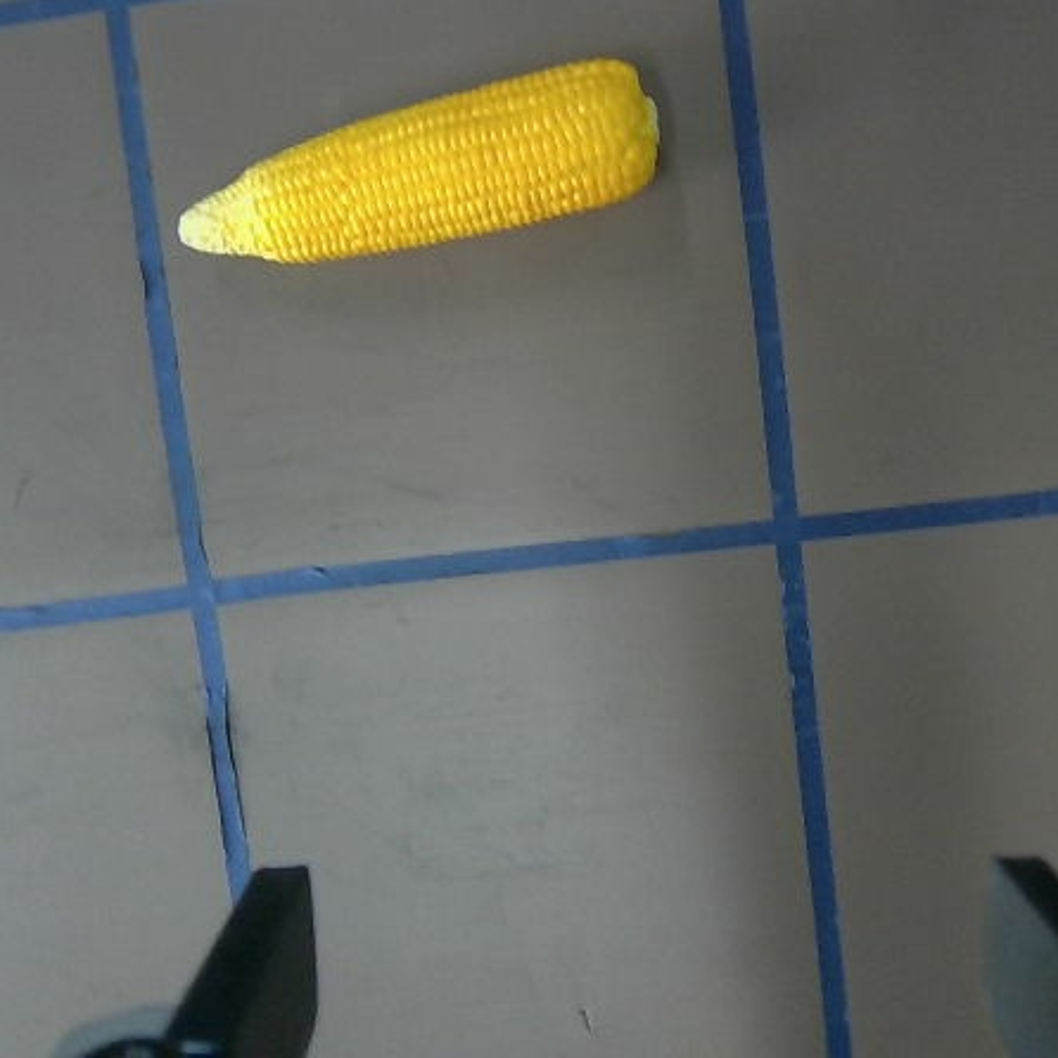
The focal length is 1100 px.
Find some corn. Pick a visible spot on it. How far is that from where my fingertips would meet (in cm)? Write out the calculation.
Where the fingertips would meet: pixel (639, 886), depth: about 16.0 cm
Corn: pixel (551, 143), depth: about 38.0 cm
Ahead = object depth - fingertip depth = 38.0 - 16.0 = 22.0 cm
Right of the fingertips: about -1.4 cm
Down from the fingertips: about -17.7 cm
Total distance = sqrt(ahead^2 + right^2 + down^2) = sqrt(22.0^2 + (-1.4)^2 + (-17.7)^2) = 28.3 cm
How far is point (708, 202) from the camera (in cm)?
42.3
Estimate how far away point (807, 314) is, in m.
0.424
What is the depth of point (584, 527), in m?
0.438
